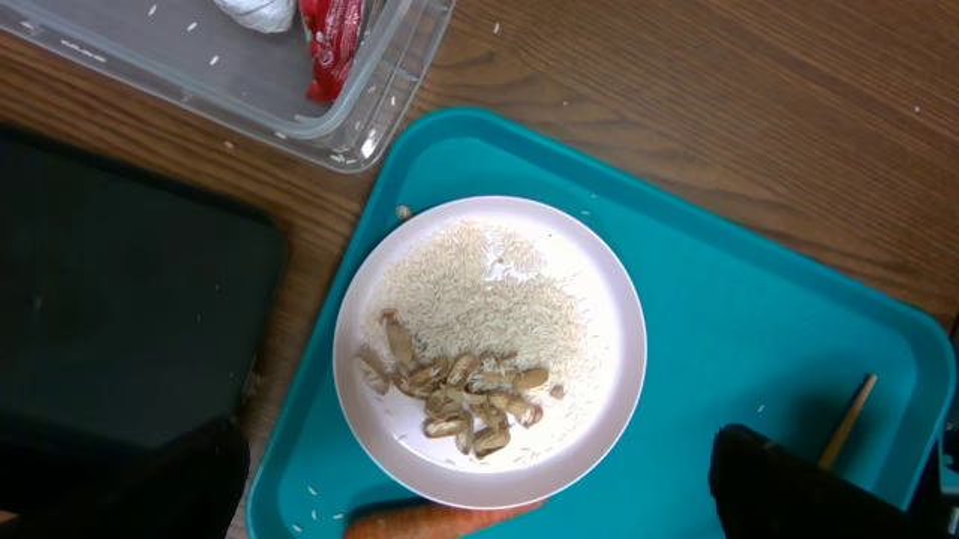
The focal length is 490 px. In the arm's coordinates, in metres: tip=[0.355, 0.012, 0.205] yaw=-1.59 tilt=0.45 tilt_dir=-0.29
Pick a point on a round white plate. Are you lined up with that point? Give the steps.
Round white plate: at (498, 484)
Going straight down, the gripper lands at: (436, 319)
Offset right in the picture ≈ 0.038 m
Offset up in the picture ≈ -0.102 m
Picture right, in the arm's axes = (cos(yaw), sin(yaw)) = (cos(-1.59), sin(-1.59)) = (-0.019, -1.000)
Picture up, in the arm's axes = (-sin(yaw), cos(yaw)) = (1.000, -0.019)
Move = offset right × picture right + offset up × picture up = 0.038 × (-0.019, -1.000) + (-0.102) × (1.000, -0.019) = (-0.103, -0.036) m
Target = tip + move = (0.355, 0.012) + (-0.103, -0.036) = (0.252, -0.024) m
Distance to move = √((-0.103)² + (-0.036)²) = 0.109 m
Lined up (within 0.02 m)? 0.109 ≥ 0.02, so no
